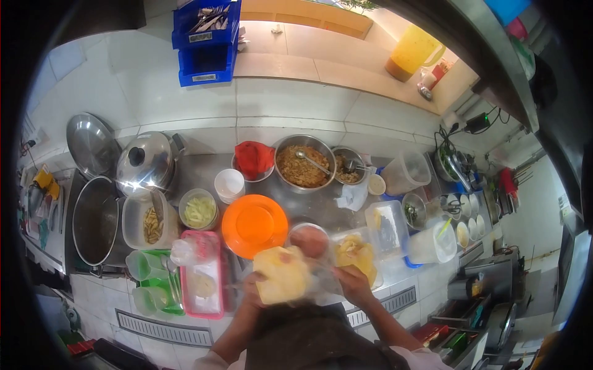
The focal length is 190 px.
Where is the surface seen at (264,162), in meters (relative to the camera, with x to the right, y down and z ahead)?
(-0.154, -0.090, 0.671)

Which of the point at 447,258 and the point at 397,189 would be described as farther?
the point at 397,189

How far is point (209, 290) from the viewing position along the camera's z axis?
1.592 feet

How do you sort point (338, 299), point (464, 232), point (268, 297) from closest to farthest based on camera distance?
point (268, 297), point (338, 299), point (464, 232)

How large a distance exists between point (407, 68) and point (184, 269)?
1.162 meters

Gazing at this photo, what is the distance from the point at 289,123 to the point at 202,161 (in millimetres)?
383

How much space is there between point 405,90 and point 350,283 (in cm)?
79.1

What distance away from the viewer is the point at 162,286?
0.422 m

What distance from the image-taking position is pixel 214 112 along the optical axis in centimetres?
55.7

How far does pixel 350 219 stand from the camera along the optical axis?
0.744 meters

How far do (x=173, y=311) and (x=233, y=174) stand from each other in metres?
0.538

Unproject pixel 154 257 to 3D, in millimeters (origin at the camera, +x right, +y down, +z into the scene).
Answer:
(-527, 244, 465)

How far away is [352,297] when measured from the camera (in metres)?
0.399

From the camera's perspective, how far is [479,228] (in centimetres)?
90.5

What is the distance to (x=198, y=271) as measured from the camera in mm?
507

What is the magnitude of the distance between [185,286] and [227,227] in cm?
25.8

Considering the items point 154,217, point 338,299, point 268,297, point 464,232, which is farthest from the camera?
point 464,232

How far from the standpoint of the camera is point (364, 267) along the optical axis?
617 millimetres

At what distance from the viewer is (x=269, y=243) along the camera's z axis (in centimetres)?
53.8

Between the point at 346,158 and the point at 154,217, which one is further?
the point at 346,158

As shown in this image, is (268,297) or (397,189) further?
(397,189)

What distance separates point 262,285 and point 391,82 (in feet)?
2.945

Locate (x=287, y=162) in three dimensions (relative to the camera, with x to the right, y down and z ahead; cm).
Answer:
(-6.9, -8.8, 66.4)
